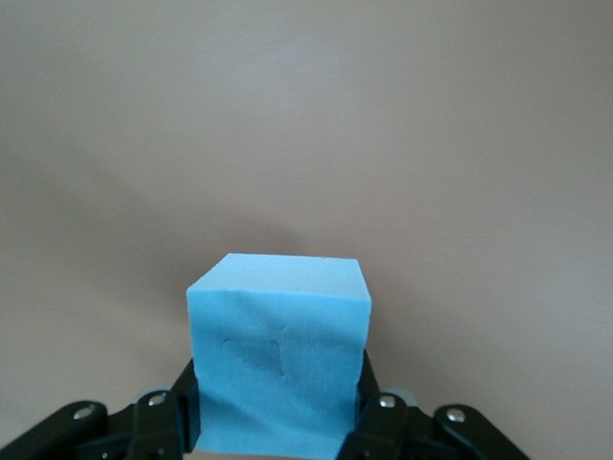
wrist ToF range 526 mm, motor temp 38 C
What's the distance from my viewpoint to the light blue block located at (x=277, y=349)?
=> Along the camera's viewing axis, the light blue block located at (x=277, y=349) is 4.9 inches out.
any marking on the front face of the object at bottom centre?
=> Faint squarish outline
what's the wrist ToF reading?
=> The wrist ToF reads 526 mm.
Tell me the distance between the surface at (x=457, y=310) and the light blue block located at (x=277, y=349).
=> The actual distance between the surface at (x=457, y=310) and the light blue block located at (x=277, y=349) is close to 5.4 inches.
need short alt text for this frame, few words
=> Light blue block in a black gripper
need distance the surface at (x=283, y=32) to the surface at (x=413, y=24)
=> In the real scene, the surface at (x=283, y=32) and the surface at (x=413, y=24) are separated by 2.8 inches, point to point.
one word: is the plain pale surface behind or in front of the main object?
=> Behind
